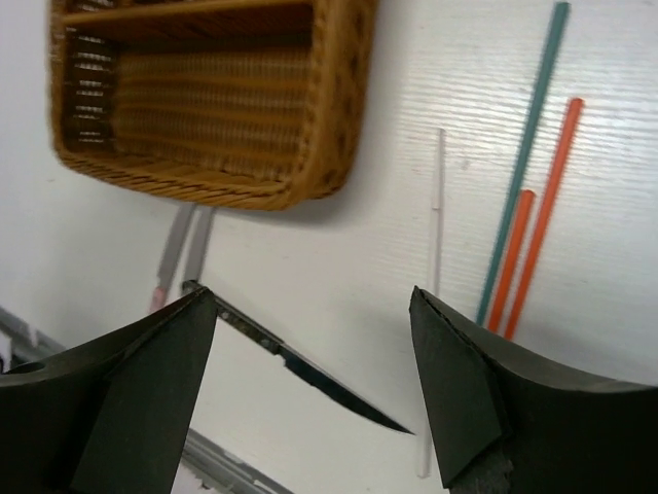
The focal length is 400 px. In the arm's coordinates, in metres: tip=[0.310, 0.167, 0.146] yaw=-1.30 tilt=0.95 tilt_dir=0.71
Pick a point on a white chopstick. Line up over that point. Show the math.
White chopstick: at (437, 237)
Where the gripper would land: (423, 268)
Offset right in the image ≈ 0.009 m
Offset up in the image ≈ 0.020 m
Image right, in the arm's axes = (cos(yaw), sin(yaw)) = (cos(-1.30), sin(-1.30)) = (0.267, -0.964)
Image up, in the arm's axes = (-sin(yaw), cos(yaw)) = (0.964, 0.267)
Move = offset right · image right + offset up · image up = 0.009 · (0.267, -0.964) + 0.020 · (0.964, 0.267) = (0.022, -0.003) m
Target = tip + move = (0.310, 0.167) + (0.022, -0.003) = (0.332, 0.164) m
Length of the move = √(0.022² + (-0.003)²) = 0.022 m
Lined up before the move (within 0.02 m)? 0.022 ≥ 0.02, so no
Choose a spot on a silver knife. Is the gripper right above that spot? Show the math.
Silver knife: at (309, 376)
Where the gripper would land: (423, 268)
Offset right in the image ≈ -0.090 m
Offset up in the image ≈ -0.091 m
Image right, in the arm's axes = (cos(yaw), sin(yaw)) = (cos(-1.30), sin(-1.30)) = (0.267, -0.964)
Image up, in the arm's axes = (-sin(yaw), cos(yaw)) = (0.964, 0.267)
Move = offset right · image right + offset up · image up = -0.090 · (0.267, -0.964) + (-0.091) · (0.964, 0.267) = (-0.112, 0.062) m
Target = tip + move = (0.310, 0.167) + (-0.112, 0.062) = (0.198, 0.229) m
Length of the move = √((-0.112)² + 0.062²) = 0.128 m
Lined up (within 0.02 m)? 0.128 ≥ 0.02, so no
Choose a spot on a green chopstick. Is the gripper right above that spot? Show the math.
Green chopstick: at (524, 154)
Where the gripper would land: (423, 268)
Offset right in the image ≈ 0.059 m
Offset up in the image ≈ 0.069 m
Image right, in the arm's axes = (cos(yaw), sin(yaw)) = (cos(-1.30), sin(-1.30)) = (0.267, -0.964)
Image up, in the arm's axes = (-sin(yaw), cos(yaw)) = (0.964, 0.267)
Move = offset right · image right + offset up · image up = 0.059 · (0.267, -0.964) + 0.069 · (0.964, 0.267) = (0.082, -0.038) m
Target = tip + move = (0.310, 0.167) + (0.082, -0.038) = (0.392, 0.129) m
Length of the move = √(0.082² + (-0.038)²) = 0.090 m
Lined up (within 0.02 m)? 0.090 ≥ 0.02, so no
